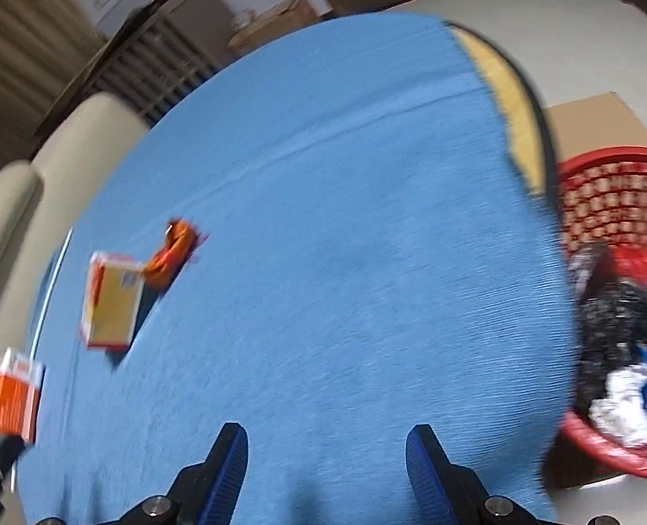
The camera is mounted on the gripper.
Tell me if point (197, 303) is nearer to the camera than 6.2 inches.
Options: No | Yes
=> No
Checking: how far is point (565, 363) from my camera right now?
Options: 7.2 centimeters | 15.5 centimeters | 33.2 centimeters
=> 15.5 centimeters
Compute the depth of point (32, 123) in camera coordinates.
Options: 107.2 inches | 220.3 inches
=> 107.2 inches
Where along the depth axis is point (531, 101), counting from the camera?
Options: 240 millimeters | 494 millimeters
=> 240 millimeters
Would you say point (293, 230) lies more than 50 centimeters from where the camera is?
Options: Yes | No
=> No
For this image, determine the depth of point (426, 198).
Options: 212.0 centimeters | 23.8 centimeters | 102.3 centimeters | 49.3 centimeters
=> 23.8 centimeters
